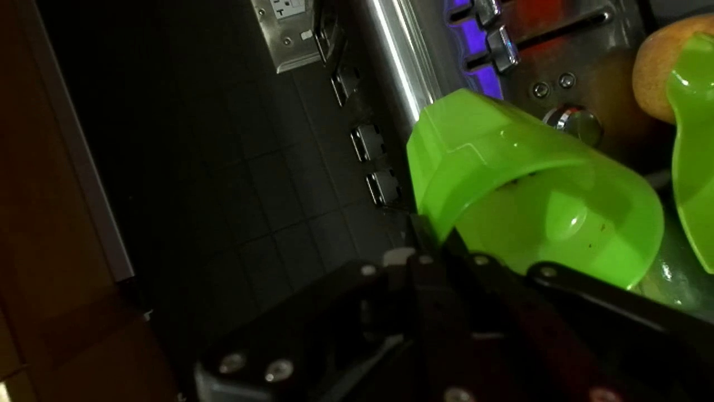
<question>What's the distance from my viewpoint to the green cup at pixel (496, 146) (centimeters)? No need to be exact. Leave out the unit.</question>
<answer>14</answer>
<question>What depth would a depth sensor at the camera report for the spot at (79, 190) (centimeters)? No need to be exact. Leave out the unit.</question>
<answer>43</answer>
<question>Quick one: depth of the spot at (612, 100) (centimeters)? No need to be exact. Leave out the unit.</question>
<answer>29</answer>
